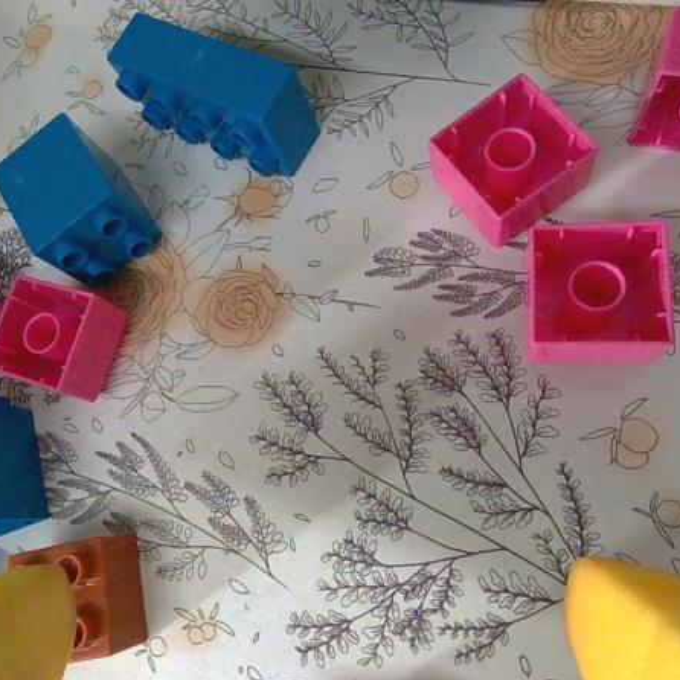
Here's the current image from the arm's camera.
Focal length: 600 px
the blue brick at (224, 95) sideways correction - Left by 2.6 centimetres.
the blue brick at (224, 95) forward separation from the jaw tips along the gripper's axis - 12.2 centimetres.
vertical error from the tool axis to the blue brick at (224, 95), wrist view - Up by 7.0 centimetres.
